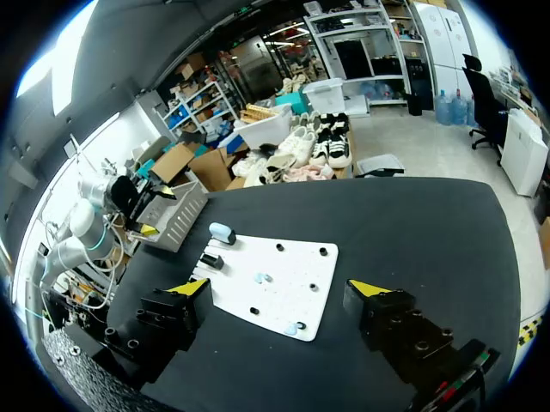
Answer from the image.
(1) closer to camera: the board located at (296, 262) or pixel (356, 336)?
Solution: pixel (356, 336)
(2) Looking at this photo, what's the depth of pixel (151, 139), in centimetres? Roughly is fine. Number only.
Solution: 388
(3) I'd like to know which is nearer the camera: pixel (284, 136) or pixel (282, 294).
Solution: pixel (282, 294)
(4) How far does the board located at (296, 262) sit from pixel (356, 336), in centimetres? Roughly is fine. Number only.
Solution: 15
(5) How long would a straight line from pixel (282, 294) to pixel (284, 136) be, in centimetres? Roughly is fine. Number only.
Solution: 113
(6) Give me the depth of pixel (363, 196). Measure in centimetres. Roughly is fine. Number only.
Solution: 34
